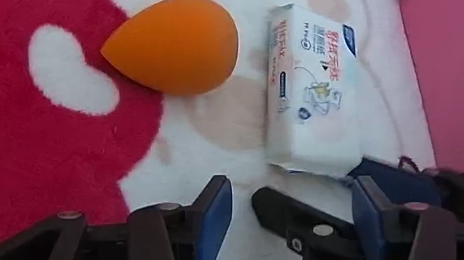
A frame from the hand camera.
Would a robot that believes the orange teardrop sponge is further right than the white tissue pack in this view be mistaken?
Yes.

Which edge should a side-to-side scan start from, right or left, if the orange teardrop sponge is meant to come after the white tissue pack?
Right.

